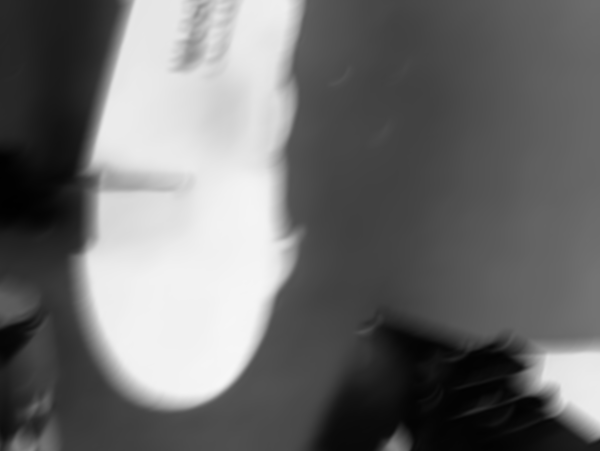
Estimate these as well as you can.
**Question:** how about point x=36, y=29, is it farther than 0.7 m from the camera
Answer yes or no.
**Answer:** no

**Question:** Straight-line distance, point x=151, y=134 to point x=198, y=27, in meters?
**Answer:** 0.047

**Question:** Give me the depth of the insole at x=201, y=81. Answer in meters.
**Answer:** 0.160

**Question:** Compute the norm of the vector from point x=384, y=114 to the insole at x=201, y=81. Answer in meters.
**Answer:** 0.185

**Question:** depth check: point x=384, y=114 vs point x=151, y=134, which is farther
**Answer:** point x=384, y=114

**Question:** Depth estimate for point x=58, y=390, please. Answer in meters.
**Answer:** 0.404

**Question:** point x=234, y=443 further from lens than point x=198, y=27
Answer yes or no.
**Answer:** yes

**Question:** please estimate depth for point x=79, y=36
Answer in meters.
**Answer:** 0.272

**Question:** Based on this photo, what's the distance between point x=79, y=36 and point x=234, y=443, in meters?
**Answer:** 0.431

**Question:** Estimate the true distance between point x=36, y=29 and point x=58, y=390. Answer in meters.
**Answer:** 0.373

